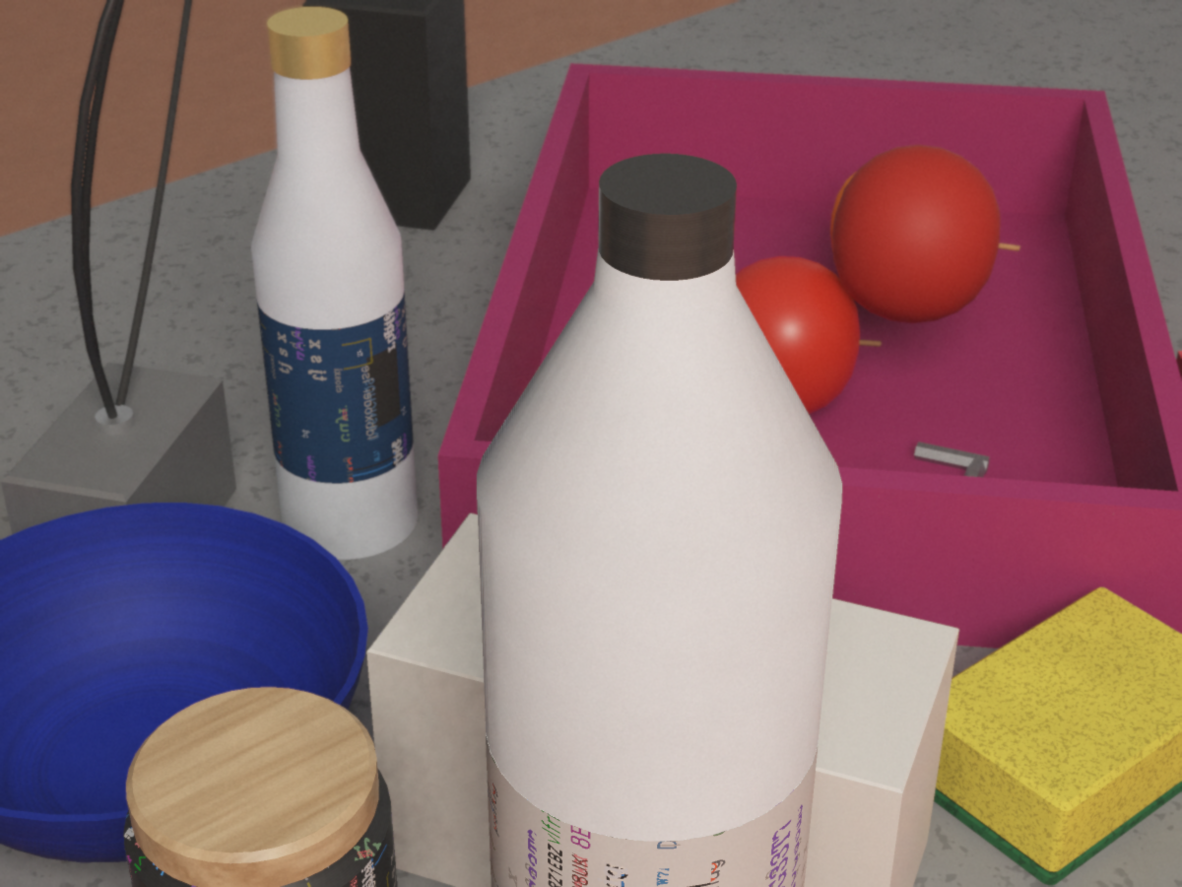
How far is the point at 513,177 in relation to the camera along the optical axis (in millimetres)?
1107

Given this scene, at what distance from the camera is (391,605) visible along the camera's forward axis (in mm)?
773

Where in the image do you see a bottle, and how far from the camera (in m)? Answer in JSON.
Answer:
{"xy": [656, 571], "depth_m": 0.409}

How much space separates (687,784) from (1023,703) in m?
0.26

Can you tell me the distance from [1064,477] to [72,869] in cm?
46.4

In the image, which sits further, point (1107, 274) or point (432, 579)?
point (1107, 274)

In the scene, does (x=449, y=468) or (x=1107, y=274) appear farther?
(x=1107, y=274)

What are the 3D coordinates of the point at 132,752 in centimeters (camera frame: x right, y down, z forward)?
(-17.2, 11.6, 69.4)

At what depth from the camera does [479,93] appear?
1.21 m

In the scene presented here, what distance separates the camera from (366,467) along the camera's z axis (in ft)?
2.54

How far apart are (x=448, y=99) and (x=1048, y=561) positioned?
471 millimetres

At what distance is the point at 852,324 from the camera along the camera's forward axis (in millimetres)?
853

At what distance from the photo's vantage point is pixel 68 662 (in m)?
0.72

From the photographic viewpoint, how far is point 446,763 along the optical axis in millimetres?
612

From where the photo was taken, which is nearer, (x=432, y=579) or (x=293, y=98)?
(x=432, y=579)

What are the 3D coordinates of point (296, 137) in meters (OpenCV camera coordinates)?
(-0.112, -0.116, 0.705)

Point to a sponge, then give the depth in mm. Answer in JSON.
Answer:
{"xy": [1066, 735], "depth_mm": 653}

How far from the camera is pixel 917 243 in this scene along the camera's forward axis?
2.667ft

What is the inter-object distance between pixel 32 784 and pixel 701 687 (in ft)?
1.14
